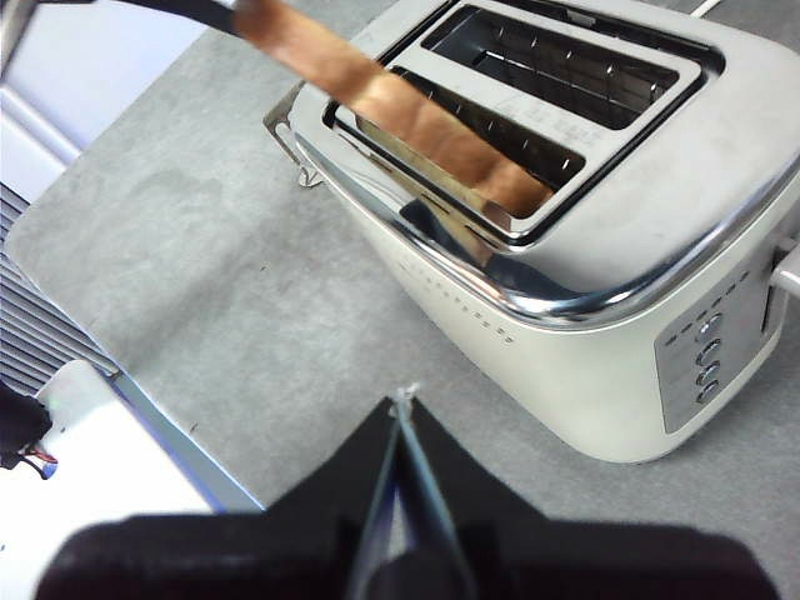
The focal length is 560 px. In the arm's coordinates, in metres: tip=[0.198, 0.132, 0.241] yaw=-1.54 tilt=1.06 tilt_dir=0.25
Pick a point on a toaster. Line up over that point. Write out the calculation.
Toaster: pixel (586, 263)
Where the gripper would land: (561, 591)
Offset right in the image ≈ 0.048 m
Offset up in the image ≈ 0.069 m
Image right, in the arm's axes = (cos(yaw), sin(yaw)) = (cos(-1.54), sin(-1.54)) = (0.031, -1.000)
Image up, in the arm's axes = (-sin(yaw), cos(yaw)) = (1.000, 0.031)
Move = offset right · image right + offset up · image up = 0.048 · (0.031, -1.000) + 0.069 · (1.000, 0.031) = (0.070, -0.046) m
Goal = tip + move = (0.198, 0.132) + (0.070, -0.046) = (0.268, 0.086) m
Distance to move = √(0.070² + (-0.046)²) = 0.084 m
Lined up before moving (within 0.02 m)? 0.084 ≥ 0.02, so no
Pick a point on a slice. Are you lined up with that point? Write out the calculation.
Slice: pixel (400, 119)
Where the gripper would land: (561, 591)
Offset right in the image ≈ -0.006 m
Offset up in the image ≈ 0.123 m
Image right, in the arm's axes = (cos(yaw), sin(yaw)) = (cos(-1.54), sin(-1.54)) = (0.031, -1.000)
Image up, in the arm's axes = (-sin(yaw), cos(yaw)) = (1.000, 0.031)
Move = offset right · image right + offset up · image up = -0.006 · (0.031, -1.000) + 0.123 · (1.000, 0.031) = (0.123, 0.010) m
Goal = tip + move = (0.198, 0.132) + (0.123, 0.010) = (0.321, 0.142) m
Distance to move = √(0.123² + 0.010²) = 0.123 m
Lined up (within 0.02 m)? 0.123 ≥ 0.02, so no
